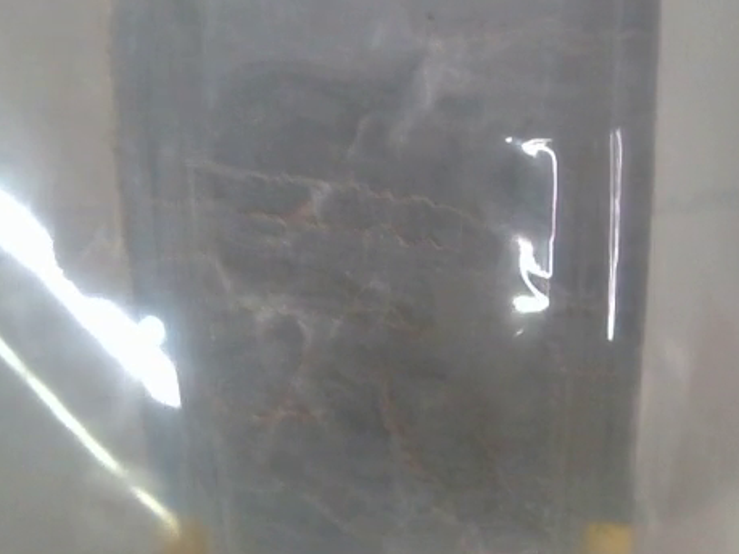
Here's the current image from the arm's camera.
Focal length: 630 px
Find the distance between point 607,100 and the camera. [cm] 15.6 centimetres.
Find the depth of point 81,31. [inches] 6.0 inches.
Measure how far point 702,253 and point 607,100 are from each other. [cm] 4.5 centimetres.
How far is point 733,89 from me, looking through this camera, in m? 0.157 metres.
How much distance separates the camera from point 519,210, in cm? 15.4 centimetres.
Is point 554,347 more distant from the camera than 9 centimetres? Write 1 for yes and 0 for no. 1
